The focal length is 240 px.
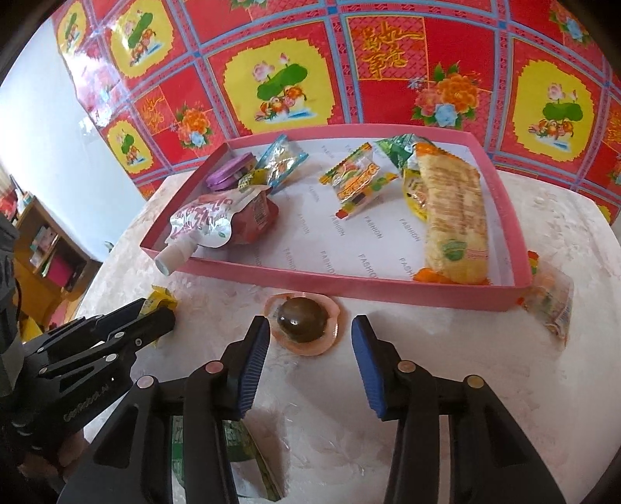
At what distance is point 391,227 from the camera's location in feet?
0.530

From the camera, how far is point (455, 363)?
101mm

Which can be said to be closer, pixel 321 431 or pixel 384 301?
pixel 321 431

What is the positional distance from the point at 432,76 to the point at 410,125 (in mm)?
58

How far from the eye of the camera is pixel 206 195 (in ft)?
0.596

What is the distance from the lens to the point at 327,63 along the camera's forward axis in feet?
0.529

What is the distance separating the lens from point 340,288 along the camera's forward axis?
0.420ft

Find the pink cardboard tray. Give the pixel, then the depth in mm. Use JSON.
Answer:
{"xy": [349, 287], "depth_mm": 124}

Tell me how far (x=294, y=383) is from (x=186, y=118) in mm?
312

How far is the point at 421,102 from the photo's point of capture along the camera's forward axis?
0.168 meters

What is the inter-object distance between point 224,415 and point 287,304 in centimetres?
7.6

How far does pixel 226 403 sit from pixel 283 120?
0.254m

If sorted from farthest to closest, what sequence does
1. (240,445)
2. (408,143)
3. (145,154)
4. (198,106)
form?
(145,154), (198,106), (408,143), (240,445)

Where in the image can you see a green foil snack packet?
[248, 461]

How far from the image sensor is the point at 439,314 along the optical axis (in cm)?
12.0

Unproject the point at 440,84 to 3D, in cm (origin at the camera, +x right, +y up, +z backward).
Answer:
(11.5, 15.6, -14.6)

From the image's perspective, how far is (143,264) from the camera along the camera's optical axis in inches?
8.12

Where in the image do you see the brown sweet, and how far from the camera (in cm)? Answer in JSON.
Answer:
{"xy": [301, 320], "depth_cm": 12.5}

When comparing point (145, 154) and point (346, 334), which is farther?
point (145, 154)

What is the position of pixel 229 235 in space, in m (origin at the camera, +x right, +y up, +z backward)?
(-0.050, 0.015, -0.139)
